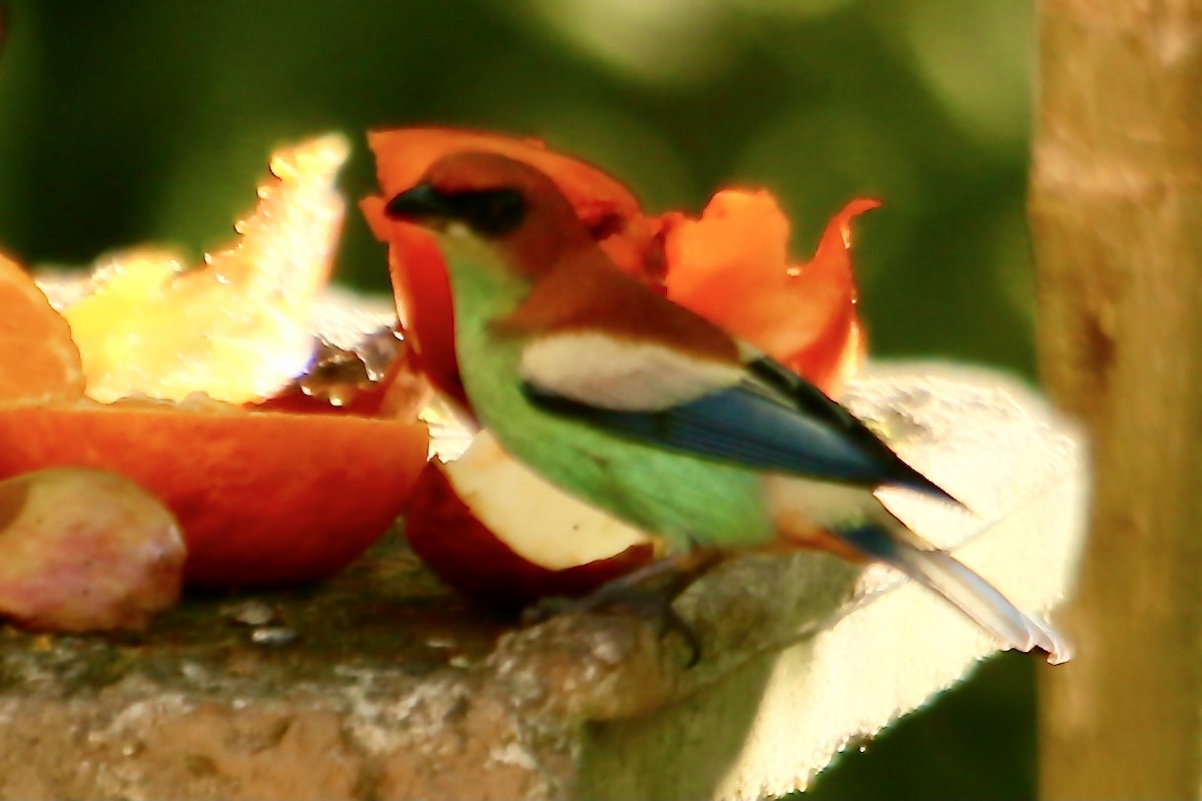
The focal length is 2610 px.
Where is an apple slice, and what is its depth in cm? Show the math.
Position in the image: (513, 532)
Opposite edges: (413, 501), (643, 564)
Apparent span = sqrt((643 - 413)^2 + (564 - 501)^2) = 238 px
Actual span: about 4.1 cm
Distance = focal length * actual span / apparent span = 2610 * 4.1 / 238 = 45.0 cm
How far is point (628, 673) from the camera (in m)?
0.407
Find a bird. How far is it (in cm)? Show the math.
Position in the image: (663, 396)
Opposite edges: (390, 204), (1058, 661)
Apparent span = sqrt((1058 - 390)^2 + (661 - 204)^2) = 809 px
Actual span: about 13.7 cm
Distance = focal length * actual span / apparent span = 2610 * 13.7 / 809 = 44.2 cm
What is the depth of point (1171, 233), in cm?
59.6
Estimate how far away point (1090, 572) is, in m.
0.638
